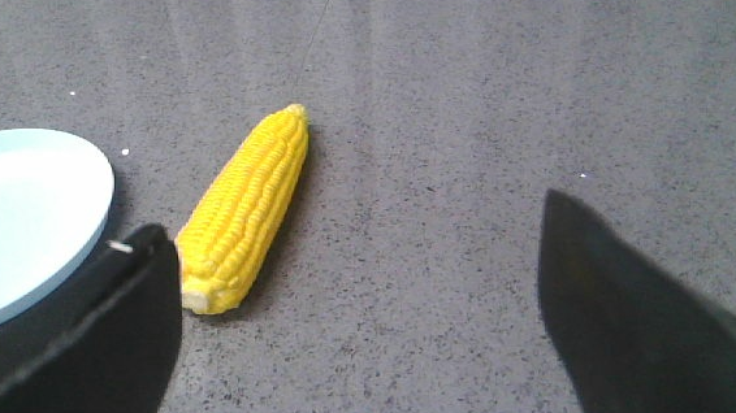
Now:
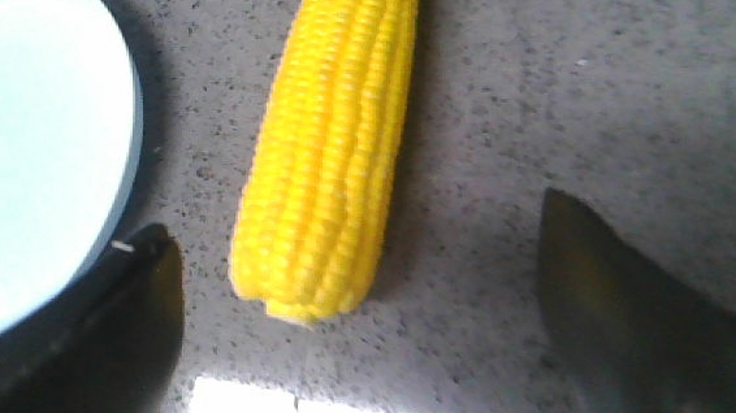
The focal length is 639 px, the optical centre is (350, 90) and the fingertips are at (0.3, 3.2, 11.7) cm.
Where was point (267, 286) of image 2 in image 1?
[190, 262]
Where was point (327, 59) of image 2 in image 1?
[248, 166]
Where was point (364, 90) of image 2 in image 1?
[266, 184]
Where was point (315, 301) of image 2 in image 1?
[216, 273]
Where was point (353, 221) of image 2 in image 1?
[247, 238]
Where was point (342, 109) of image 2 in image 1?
[252, 188]
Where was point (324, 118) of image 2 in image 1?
[241, 189]
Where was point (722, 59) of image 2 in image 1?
[456, 214]
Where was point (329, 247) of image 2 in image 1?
[232, 245]
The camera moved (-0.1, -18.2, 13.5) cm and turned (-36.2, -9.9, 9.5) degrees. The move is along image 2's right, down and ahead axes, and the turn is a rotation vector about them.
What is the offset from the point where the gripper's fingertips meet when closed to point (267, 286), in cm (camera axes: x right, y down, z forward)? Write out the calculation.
Match in image 1: (190, 262)
Lens distortion: small
Corrected for the turn = (190, 262) rotated by (36.2, 9.9, -9.5) degrees = (300, -140)
Shift in y = -140 - 286 = -426 px
Pixels from centre = -140 - 90 = -230 px
Depth = (focal length * move down - pixels from centre * move ahead) / shift = (639 * (-18.2) - (-230) * 13.5) / (-426) = (-11629.8 - (-3105)) / (-426) = -8524.8 / (-426) = 20.0 cm
Right of the camera = (x - centre x) * depth / focal length = (267 - 350) * 20.0 / 639 = -2.6 cm
Down from the camera = (y - centre y) * depth / focal length = (286 - 90) * 20.0 / 639 = 6.1 cm
Offset = (right, down, depth) - fingertips = (-2.6, 6.1, 20.0) - (0.3, 3.2, 11.7) = (-2.9, 2.9, 8.3) cm
Between the fingers? no
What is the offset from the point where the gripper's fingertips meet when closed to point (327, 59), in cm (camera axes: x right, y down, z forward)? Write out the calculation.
Match in image 1: (248, 166)
Lens distortion: small
Corrected for the turn = (248, 166) rotated by (36.2, 9.9, -9.5) degrees = (335, -258)
Shift in y = -258 - 59 = -317 px
Pixels from centre = -258 - 90 = -348 px
Depth = (focal length * move down - pixels from centre * move ahead) / shift = (639 * (-18.2) - (-348) * 13.5) / (-317) = (-11629.8 - (-4698)) / (-317) = -6931.8 / (-317) = 21.9 cm
Right of the camera = (x - centre x) * depth / focal length = (327 - 350) * 21.9 / 639 = -0.8 cm
Down from the camera = (y - centre y) * depth / focal length = (59 - 90) * 21.9 / 639 = -1.1 cm
Offset = (right, down, depth) - fingertips = (-0.8, -1.1, 21.9) - (0.3, 3.2, 11.7) = (-1.1, -4.3, 10.2) cm
Between the fingers? no
